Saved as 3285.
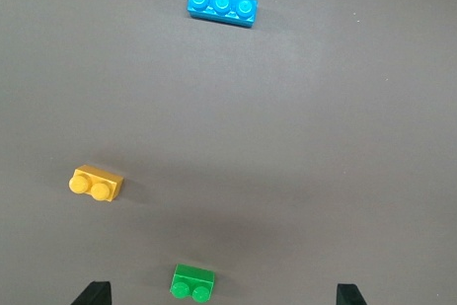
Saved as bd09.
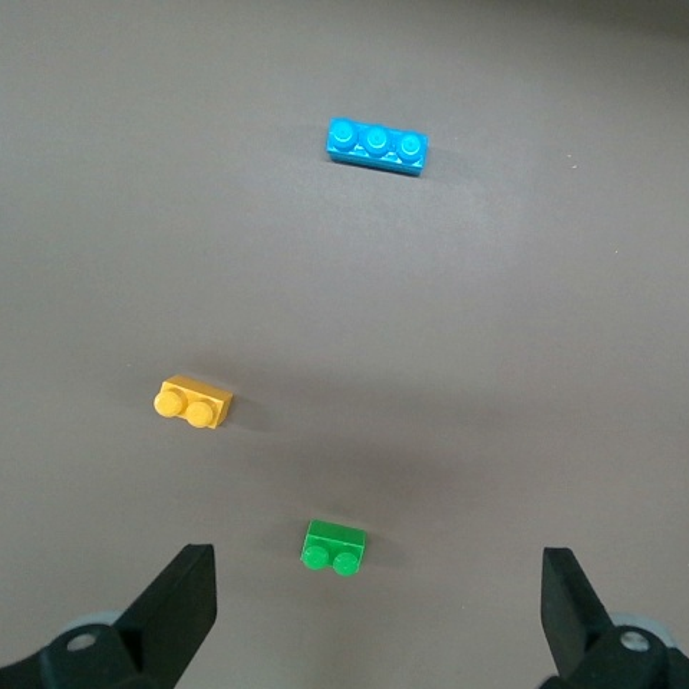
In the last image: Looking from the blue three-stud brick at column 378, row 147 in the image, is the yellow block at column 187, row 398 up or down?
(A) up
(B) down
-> B
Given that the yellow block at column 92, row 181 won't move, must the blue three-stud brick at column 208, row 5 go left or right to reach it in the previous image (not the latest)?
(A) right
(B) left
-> B
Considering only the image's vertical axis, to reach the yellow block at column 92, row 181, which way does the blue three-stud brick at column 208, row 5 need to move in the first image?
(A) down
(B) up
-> A
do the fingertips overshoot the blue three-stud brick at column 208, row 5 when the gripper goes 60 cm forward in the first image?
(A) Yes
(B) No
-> A
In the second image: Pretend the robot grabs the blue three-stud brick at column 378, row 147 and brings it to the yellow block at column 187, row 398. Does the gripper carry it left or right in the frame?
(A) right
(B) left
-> B
